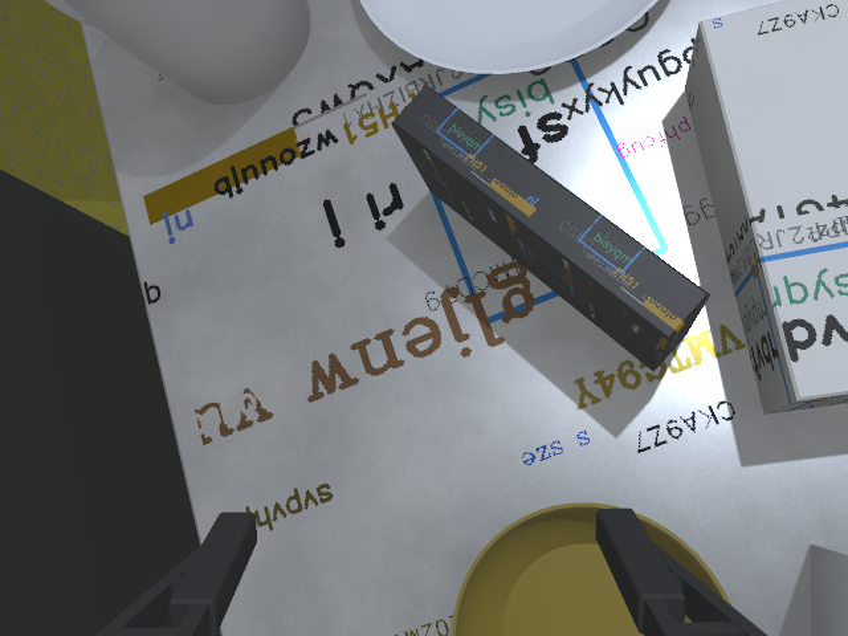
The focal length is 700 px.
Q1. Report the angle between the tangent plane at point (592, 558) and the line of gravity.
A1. 90°

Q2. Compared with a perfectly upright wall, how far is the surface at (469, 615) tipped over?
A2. 28°

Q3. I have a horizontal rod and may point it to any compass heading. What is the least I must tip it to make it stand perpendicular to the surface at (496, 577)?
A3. 39°

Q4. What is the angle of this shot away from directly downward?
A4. 19°

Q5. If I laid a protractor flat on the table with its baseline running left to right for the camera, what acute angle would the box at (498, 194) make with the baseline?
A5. 44°

